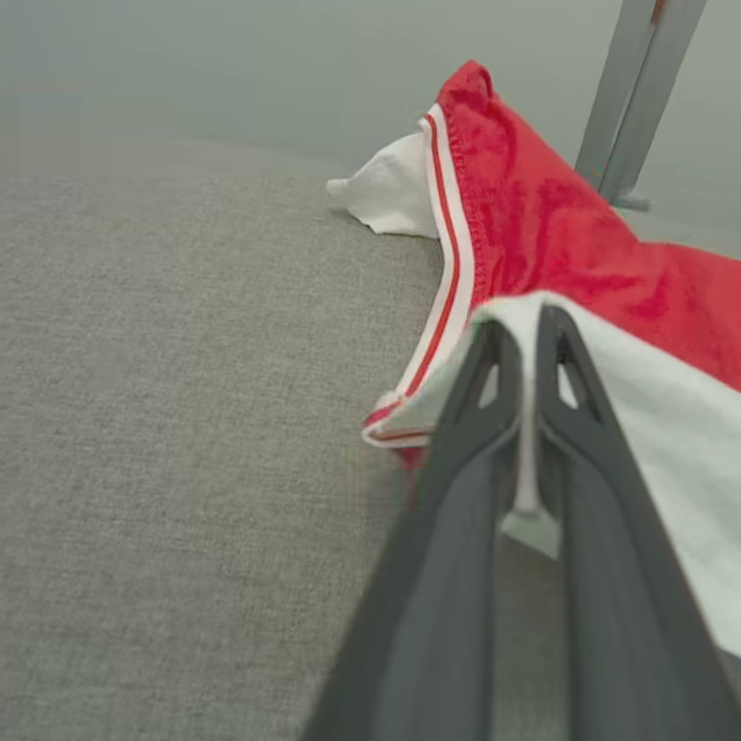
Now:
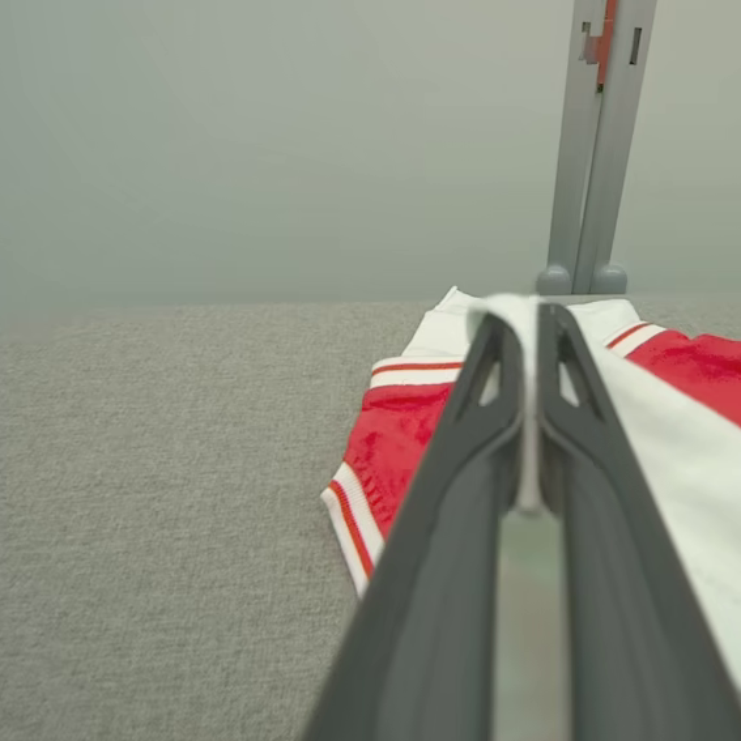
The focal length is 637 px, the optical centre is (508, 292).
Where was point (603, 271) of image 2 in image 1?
[627, 194]
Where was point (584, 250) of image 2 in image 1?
[613, 166]
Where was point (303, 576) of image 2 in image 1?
[282, 393]
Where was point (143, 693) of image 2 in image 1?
[118, 462]
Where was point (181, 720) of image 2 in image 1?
[149, 491]
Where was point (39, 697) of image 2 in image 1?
[22, 449]
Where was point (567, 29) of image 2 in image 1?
out of view
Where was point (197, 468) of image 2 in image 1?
[198, 283]
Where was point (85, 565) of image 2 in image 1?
[80, 347]
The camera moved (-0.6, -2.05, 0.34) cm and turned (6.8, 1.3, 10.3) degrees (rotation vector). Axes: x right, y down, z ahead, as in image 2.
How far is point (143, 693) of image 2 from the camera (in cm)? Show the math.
In image 1: (118, 462)
Lens distortion: too large to triangulate
Depth by eye ~ 18.2 cm
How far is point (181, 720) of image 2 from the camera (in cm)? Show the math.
In image 1: (149, 491)
Lens distortion: too large to triangulate
Depth by eye ~ 17.6 cm
